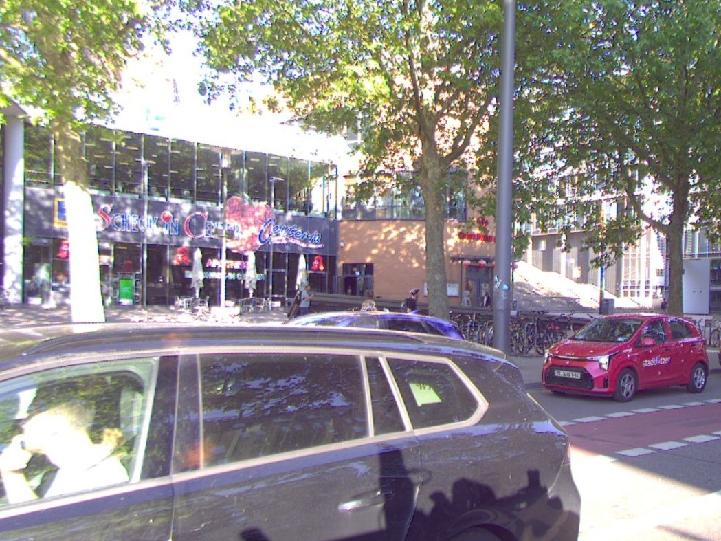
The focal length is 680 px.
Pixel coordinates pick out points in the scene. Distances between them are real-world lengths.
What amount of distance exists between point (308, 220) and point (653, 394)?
118 feet

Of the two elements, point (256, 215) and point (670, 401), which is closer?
point (670, 401)

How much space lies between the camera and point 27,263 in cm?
3774

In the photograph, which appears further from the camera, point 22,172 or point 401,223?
point 401,223

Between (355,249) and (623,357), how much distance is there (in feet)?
118

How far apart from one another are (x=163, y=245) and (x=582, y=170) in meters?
24.2

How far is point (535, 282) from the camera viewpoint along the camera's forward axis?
6861cm

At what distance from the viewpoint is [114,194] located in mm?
40024

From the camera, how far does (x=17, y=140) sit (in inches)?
1446

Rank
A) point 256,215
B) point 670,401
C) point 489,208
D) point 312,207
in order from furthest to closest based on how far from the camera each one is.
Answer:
point 312,207, point 256,215, point 489,208, point 670,401

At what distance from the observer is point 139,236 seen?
4056cm

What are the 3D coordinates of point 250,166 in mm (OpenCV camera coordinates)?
(-7694, -7105, 50525)

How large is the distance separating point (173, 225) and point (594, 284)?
1903 inches

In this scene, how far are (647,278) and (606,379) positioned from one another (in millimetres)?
66518

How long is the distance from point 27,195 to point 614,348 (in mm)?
34643

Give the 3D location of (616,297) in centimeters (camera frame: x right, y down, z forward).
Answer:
(2603, 265, 6683)

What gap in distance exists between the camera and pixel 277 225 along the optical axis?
45.0 meters

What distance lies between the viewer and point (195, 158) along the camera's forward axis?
48.3m

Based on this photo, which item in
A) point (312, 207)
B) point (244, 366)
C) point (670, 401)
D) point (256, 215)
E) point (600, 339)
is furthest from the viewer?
point (312, 207)

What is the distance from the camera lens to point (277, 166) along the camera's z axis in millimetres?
50261

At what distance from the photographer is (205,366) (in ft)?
7.55

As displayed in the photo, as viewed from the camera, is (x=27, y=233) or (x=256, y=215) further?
(x=256, y=215)

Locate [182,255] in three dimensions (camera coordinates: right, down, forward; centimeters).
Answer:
(-1031, -80, 4170)
